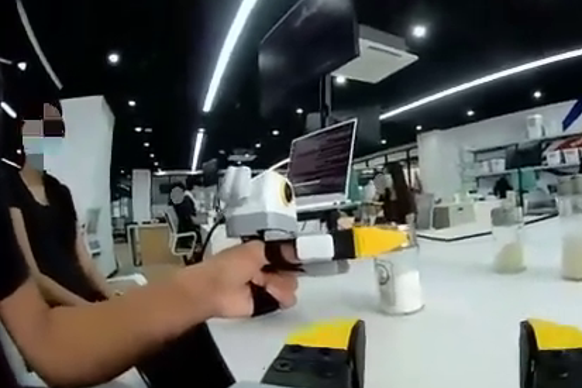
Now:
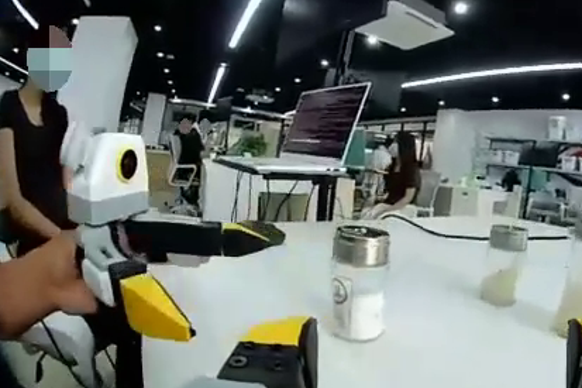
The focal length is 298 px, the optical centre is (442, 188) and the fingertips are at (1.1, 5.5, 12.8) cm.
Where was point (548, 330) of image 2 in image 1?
[558, 280]
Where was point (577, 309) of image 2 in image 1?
[575, 261]
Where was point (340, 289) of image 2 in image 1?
[383, 272]
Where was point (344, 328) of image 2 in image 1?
[390, 304]
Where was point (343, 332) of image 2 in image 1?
[389, 308]
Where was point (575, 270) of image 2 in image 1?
[568, 234]
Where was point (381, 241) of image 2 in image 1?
[409, 226]
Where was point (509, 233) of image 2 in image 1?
[506, 210]
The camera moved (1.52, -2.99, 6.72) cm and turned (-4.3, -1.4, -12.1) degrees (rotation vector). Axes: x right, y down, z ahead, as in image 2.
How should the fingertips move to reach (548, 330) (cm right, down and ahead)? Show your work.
In image 1: (558, 280)
Lens distortion: too large to triangulate
Estimated depth ≈ 26.1 cm
Right of the camera ≈ 10.7 cm
Down from the camera ≈ 14.3 cm
Offset = (right, down, depth) − fingertips = (10.7, 14.3, 26.1) − (1.1, 5.5, 12.8) = (9.6, 8.8, 13.3) cm
Between the fingers? no
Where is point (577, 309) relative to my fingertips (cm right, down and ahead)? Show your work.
In image 1: (575, 261)
Lens distortion: too large to triangulate
Estimated depth ≈ 24.0 cm
Right of the camera ≈ 12.5 cm
Down from the camera ≈ 11.3 cm
Offset = (right, down, depth) − fingertips = (12.5, 11.3, 24.0) − (1.1, 5.5, 12.8) = (11.4, 5.8, 11.2) cm
Between the fingers? no
